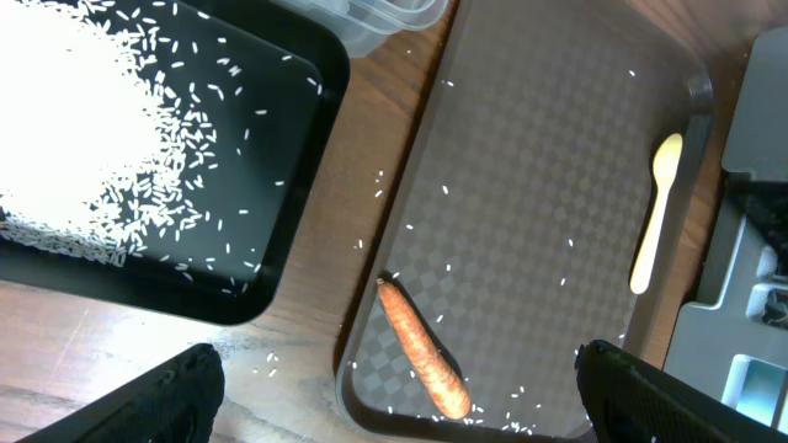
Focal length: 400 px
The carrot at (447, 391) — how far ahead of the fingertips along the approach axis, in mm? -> Something like 144 mm.
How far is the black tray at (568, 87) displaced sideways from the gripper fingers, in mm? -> Maybe 151 mm to the right.
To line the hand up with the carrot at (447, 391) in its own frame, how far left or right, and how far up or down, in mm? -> It's 39 mm to the right and 176 mm down.
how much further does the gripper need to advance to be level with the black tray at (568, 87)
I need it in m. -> Roughly 0.297 m ahead of the tips.
